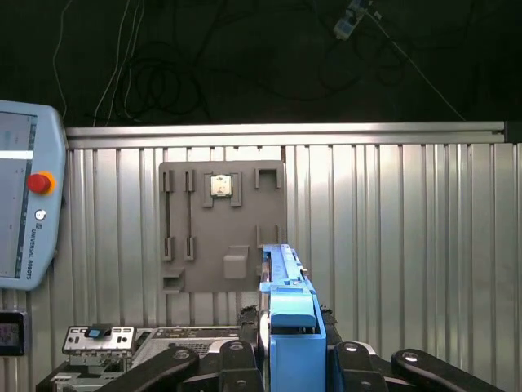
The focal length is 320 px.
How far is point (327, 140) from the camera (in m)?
0.545
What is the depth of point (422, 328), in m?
0.550
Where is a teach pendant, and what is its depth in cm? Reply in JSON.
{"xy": [24, 204], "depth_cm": 50.7}
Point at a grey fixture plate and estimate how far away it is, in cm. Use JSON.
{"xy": [219, 228], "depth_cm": 53.6}
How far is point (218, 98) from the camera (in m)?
1.383
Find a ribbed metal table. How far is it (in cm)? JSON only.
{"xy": [391, 245], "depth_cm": 54.8}
